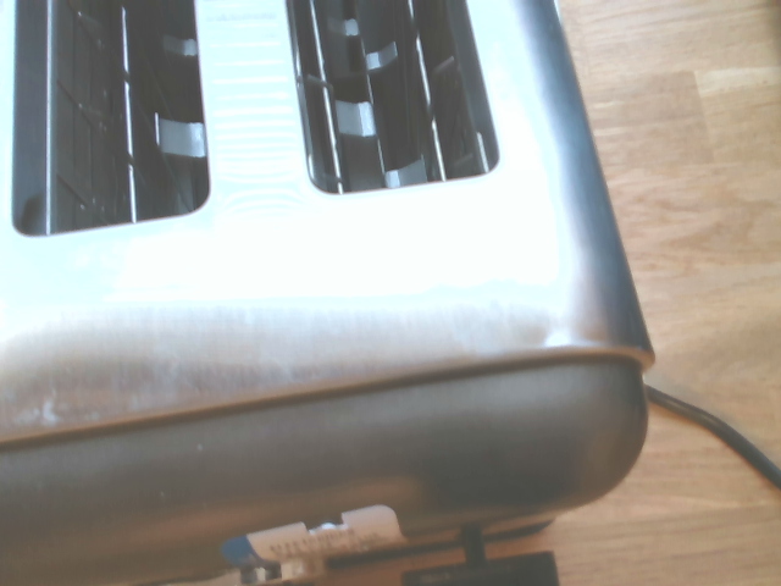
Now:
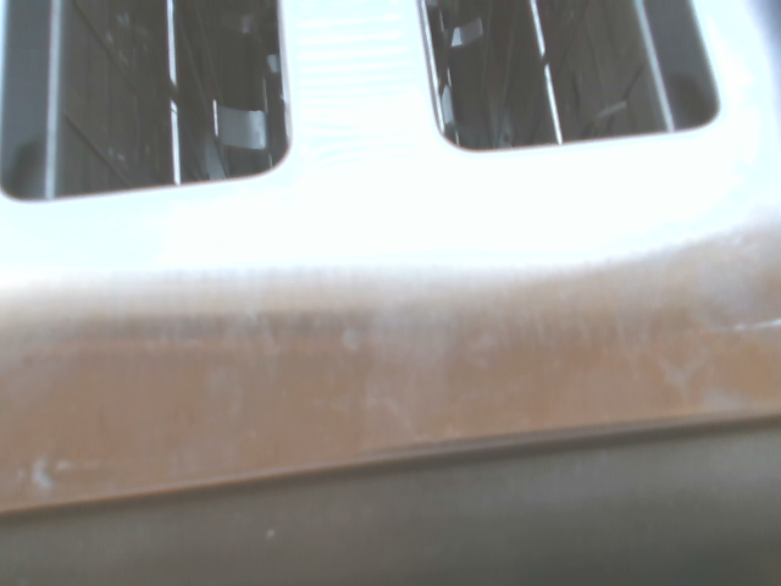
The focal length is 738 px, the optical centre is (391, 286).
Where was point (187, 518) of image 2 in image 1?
[144, 438]
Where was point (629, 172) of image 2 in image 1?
[435, 206]
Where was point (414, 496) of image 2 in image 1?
[293, 419]
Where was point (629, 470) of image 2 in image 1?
[432, 397]
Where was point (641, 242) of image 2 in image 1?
[441, 251]
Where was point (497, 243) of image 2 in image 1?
[347, 255]
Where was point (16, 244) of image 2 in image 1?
[28, 266]
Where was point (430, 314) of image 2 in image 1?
[302, 302]
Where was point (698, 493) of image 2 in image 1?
[477, 411]
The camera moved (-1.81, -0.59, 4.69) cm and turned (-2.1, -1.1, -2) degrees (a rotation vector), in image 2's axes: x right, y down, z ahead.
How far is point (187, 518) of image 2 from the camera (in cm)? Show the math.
Same point in image 1: (144, 438)
Lens distortion: small
Without the rotation = (144, 438) rotated by (2.1, 1.1, 2) degrees = (157, 401)
Parallax in y = 401 − 518 = -117 px
Pixels from centre = 401 − 286 = 115 px
Depth = (focal length × move down − pixels from centre × move ahead) ÷ parallax = (738 × (-0.59) − 115 × 4.69) ÷ (-117) = (-435.42 − 539.35) ÷ (-117) = -974.77 ÷ (-117) = 8.3 cm
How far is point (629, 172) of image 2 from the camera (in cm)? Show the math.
Same point in image 1: (435, 206)
Lens distortion: small
Without the rotation = (435, 206) rotated by (2.1, 1.1, 2) degrees = (453, 180)
Parallax in x = 453 − 629 = -176 px
Pixels from centre = 453 − 391 = 62 px
Depth = (focal length × move right − pixels from centre × move ahead) ÷ parallax = (738 × (-1.81) − 62 × 4.69) ÷ (-176) = (-1335.78 − 290.78) ÷ (-176) = -1626.56 ÷ (-176) = 9.2 cm
